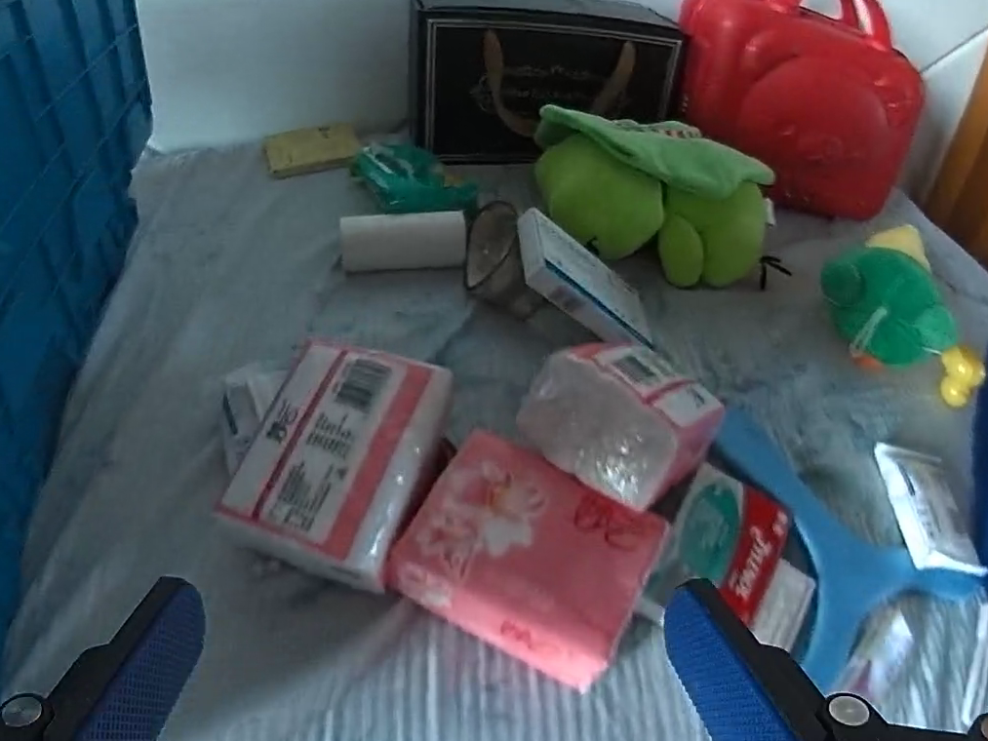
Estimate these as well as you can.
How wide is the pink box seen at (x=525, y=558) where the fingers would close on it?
The span of the pink box seen at (x=525, y=558) from edge to edge is 11.4 cm.
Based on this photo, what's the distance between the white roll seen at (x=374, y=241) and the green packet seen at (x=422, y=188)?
The direct distance between the white roll seen at (x=374, y=241) and the green packet seen at (x=422, y=188) works out to 6.4 cm.
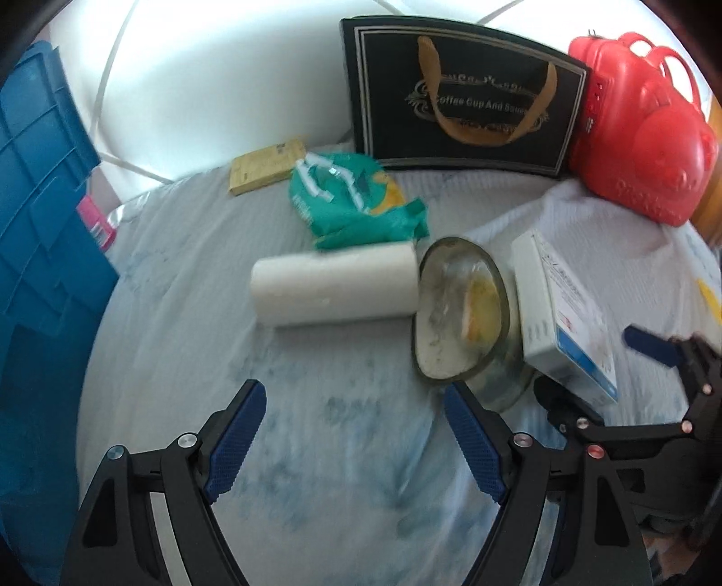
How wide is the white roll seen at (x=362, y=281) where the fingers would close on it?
The span of the white roll seen at (x=362, y=281) from edge to edge is 4.4 cm.
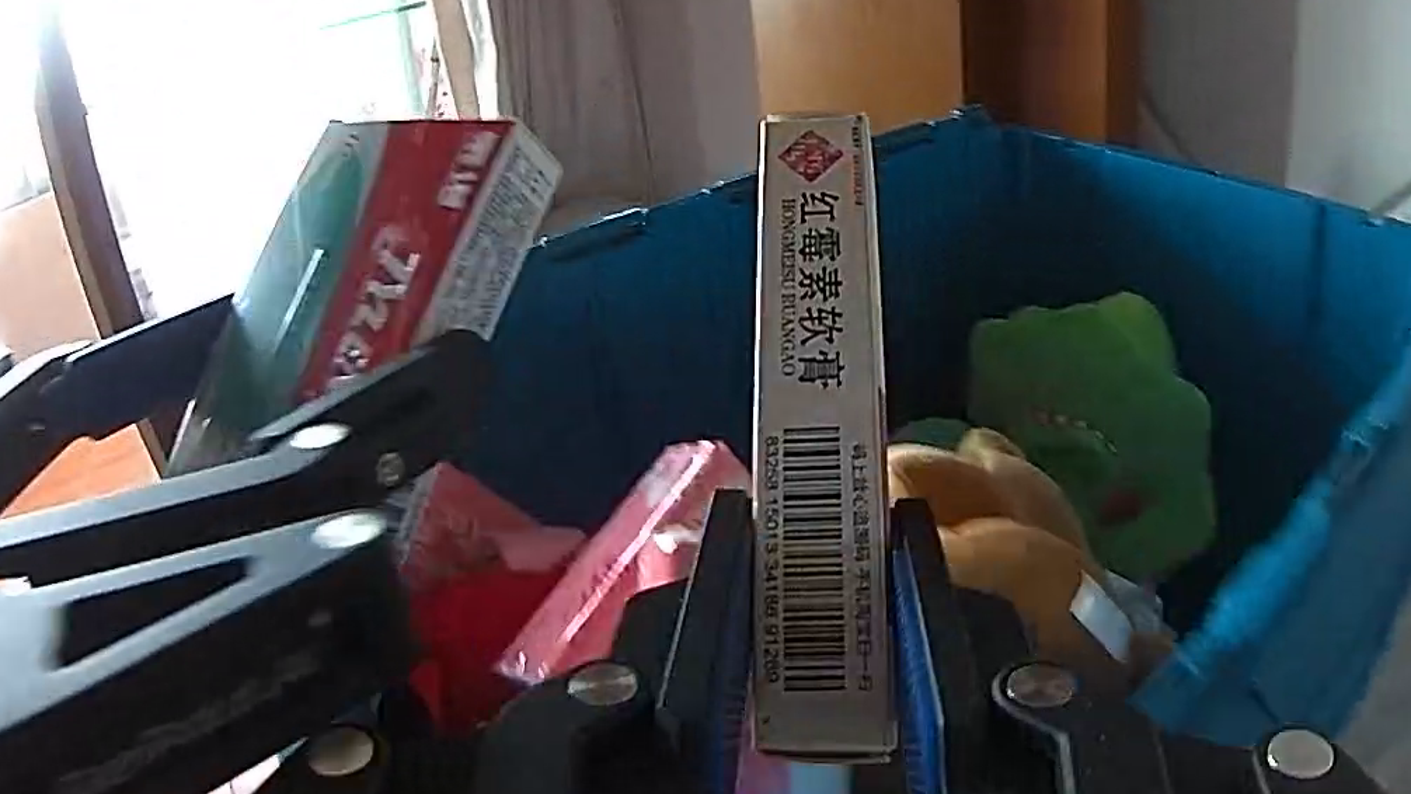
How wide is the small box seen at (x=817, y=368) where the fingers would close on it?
The span of the small box seen at (x=817, y=368) from edge to edge is 1.7 cm.
